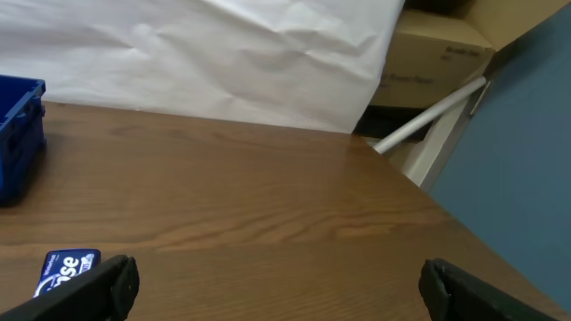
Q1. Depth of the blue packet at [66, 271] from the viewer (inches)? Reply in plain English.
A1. Relative to the camera, the blue packet at [66, 271] sits at a depth of 9.4 inches.

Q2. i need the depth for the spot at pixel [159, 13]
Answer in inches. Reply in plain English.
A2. From where the picture was taken, the spot at pixel [159, 13] is about 19.3 inches away.

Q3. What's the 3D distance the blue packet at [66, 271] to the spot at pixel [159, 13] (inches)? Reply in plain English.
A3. Measured point to point, the blue packet at [66, 271] and the spot at pixel [159, 13] are 16.2 inches apart.

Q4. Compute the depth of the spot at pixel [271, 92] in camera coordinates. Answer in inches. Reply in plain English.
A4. The camera sees the spot at pixel [271, 92] at a depth of 25.0 inches.

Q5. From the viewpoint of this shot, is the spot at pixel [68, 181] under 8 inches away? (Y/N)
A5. N

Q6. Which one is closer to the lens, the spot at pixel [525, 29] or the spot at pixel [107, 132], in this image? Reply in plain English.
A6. When the spot at pixel [525, 29] and the spot at pixel [107, 132] are compared by distance to the camera, the closer is the spot at pixel [107, 132].

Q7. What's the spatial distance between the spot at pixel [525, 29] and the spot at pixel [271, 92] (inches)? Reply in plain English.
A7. Taking depth into account, the spot at pixel [525, 29] and the spot at pixel [271, 92] are 22.3 inches apart.

